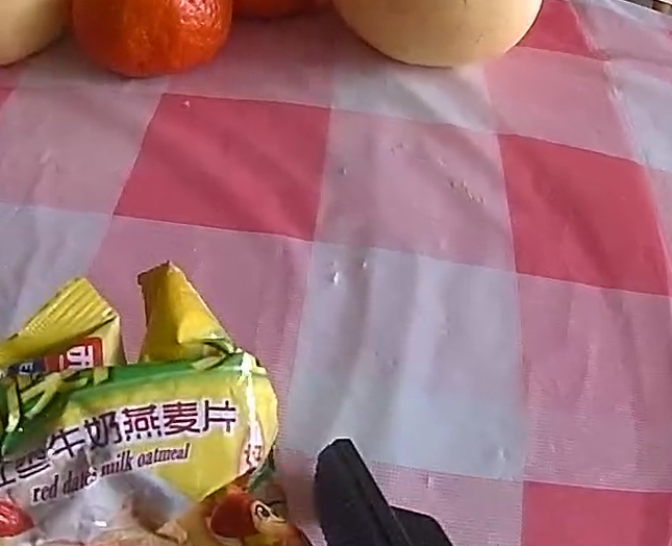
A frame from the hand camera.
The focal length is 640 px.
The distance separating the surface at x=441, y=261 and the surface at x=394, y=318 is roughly 0.024 m.
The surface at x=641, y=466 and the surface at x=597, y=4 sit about 0.228 m from each other.
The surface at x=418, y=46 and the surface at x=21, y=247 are 0.143 m apart.
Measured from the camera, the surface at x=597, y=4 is 0.277 m away.
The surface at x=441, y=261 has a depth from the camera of 0.169 m.
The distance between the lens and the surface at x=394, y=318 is 0.156 m.
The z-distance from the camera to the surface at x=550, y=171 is 0.196 m.
